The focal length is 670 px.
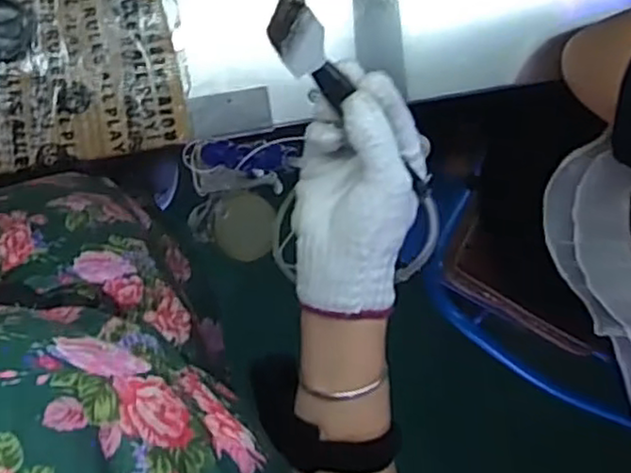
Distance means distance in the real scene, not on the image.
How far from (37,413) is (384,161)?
25.8 centimetres

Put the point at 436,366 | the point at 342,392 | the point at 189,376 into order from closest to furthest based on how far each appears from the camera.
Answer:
the point at 189,376 < the point at 342,392 < the point at 436,366

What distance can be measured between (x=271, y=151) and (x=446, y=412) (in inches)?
37.05

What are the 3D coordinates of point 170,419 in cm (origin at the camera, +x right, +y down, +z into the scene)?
(-6.1, 7.5, 28.4)

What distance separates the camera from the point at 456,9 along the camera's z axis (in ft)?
5.422

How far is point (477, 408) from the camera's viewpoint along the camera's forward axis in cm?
131.8

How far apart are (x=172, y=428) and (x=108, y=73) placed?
18.24 inches

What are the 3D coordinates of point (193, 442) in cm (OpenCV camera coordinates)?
(-5.2, 8.4, 28.7)

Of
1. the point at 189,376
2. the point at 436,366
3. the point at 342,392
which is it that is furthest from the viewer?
the point at 436,366

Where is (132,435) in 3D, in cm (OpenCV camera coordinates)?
(-7.1, 7.5, 26.1)

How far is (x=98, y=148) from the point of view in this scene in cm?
65.9

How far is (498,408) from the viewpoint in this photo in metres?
1.280

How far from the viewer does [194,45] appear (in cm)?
66.0

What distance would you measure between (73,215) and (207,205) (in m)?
0.265

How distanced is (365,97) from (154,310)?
0.677 ft

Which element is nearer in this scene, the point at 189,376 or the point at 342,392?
the point at 189,376

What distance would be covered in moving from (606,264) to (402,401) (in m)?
0.765

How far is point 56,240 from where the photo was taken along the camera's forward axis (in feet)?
1.557

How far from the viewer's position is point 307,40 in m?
0.413

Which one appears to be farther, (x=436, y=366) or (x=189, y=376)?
(x=436, y=366)

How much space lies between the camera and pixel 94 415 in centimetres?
25.8

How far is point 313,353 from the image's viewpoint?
47.5cm
